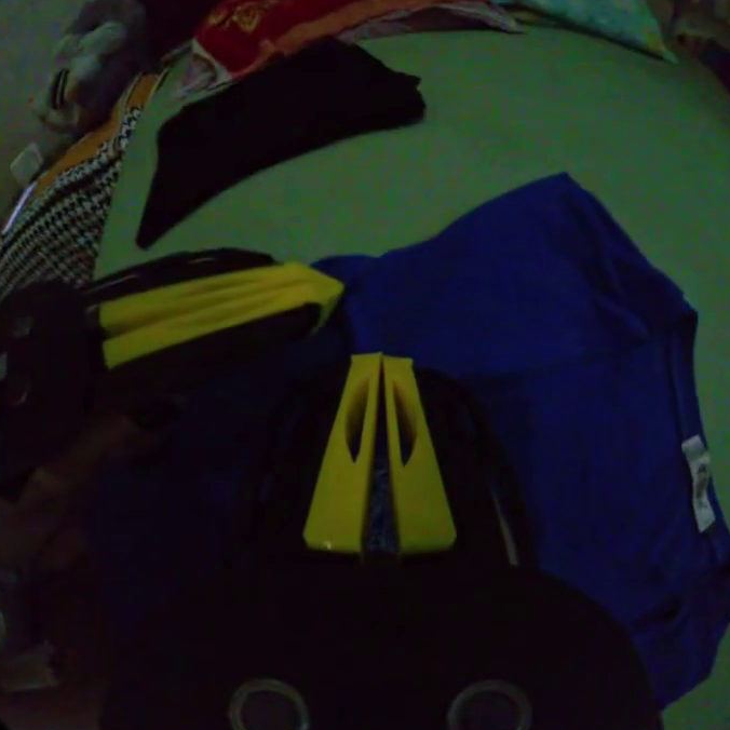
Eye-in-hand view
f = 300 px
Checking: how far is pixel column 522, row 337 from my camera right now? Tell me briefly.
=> Relative to the camera, pixel column 522, row 337 sits at a depth of 229 millimetres.
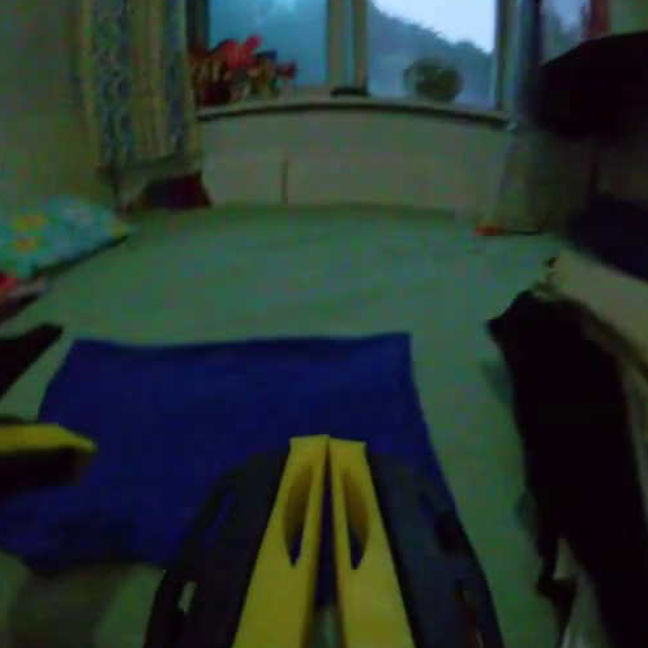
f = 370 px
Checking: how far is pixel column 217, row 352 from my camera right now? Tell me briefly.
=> Relative to the camera, pixel column 217, row 352 sits at a depth of 666 millimetres.
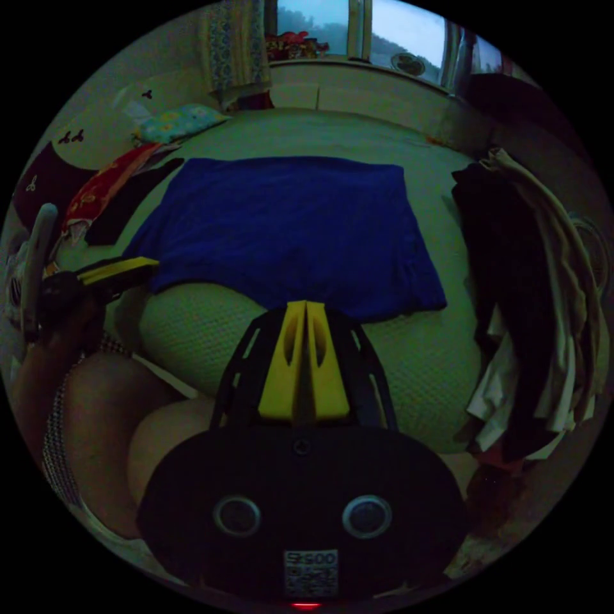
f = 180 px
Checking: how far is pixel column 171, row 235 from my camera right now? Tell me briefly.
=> Relative to the camera, pixel column 171, row 235 sits at a depth of 291 millimetres.
